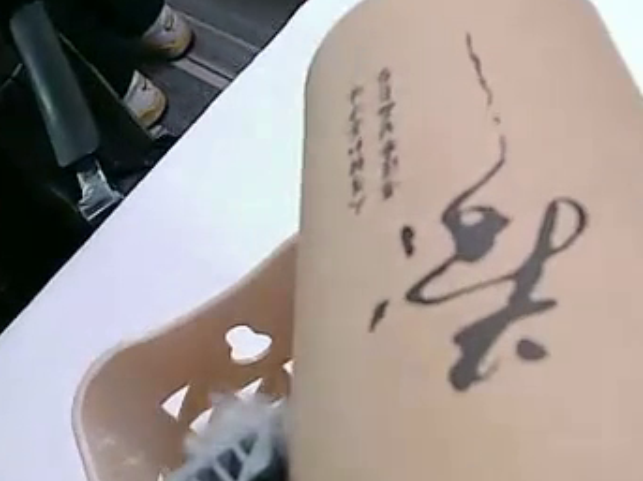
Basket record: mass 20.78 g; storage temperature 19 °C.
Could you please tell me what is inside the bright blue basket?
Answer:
The basket is beige, not blue; a fuzzy grey and dark item is in it.
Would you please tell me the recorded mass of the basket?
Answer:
20.78 g
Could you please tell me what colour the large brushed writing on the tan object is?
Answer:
The large brushed writing is black.
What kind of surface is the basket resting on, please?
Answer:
It is resting on a smooth white tabletop.
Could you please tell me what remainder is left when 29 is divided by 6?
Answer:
The remainder is 5, since 6 times 4 is 24.
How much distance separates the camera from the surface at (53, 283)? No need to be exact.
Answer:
~44 centimeters.
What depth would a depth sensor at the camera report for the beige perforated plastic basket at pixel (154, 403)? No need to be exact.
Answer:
~22 centimeters.
